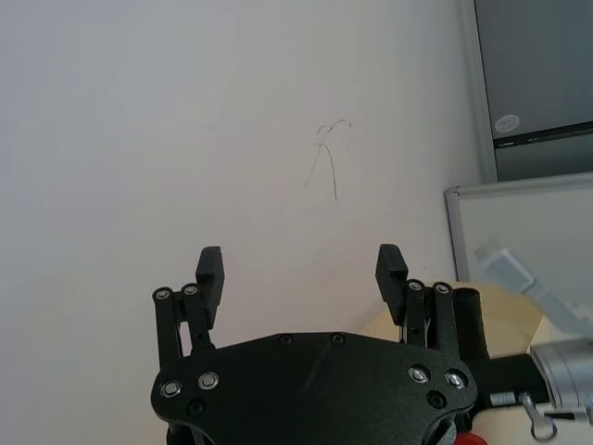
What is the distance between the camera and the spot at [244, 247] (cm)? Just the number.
55.2
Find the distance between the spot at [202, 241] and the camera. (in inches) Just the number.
19.9
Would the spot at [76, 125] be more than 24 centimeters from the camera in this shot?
yes
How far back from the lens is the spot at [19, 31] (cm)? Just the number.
36.8
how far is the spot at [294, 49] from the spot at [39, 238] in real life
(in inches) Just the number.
18.9
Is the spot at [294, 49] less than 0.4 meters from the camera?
no
